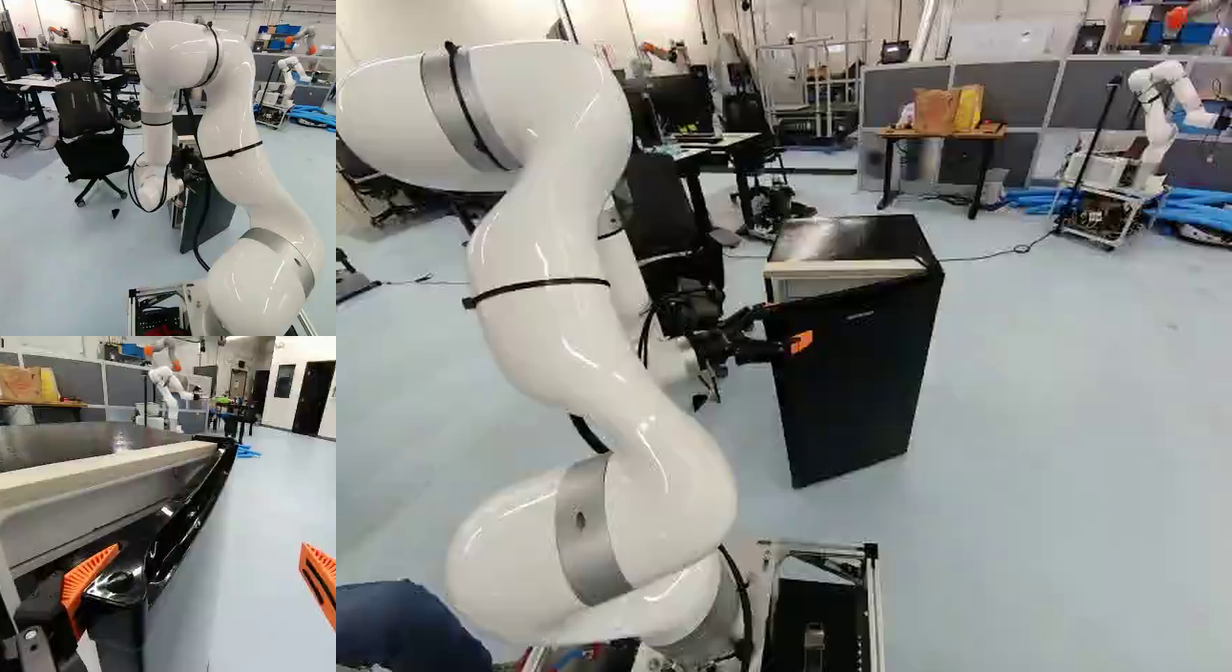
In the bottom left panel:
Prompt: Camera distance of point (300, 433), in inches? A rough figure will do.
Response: 252 in

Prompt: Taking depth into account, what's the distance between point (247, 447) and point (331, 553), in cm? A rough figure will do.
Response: 294 cm

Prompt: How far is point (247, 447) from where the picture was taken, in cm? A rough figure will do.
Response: 396 cm

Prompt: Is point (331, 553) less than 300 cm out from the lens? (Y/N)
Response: Y

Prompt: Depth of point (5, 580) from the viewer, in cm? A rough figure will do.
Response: 29 cm

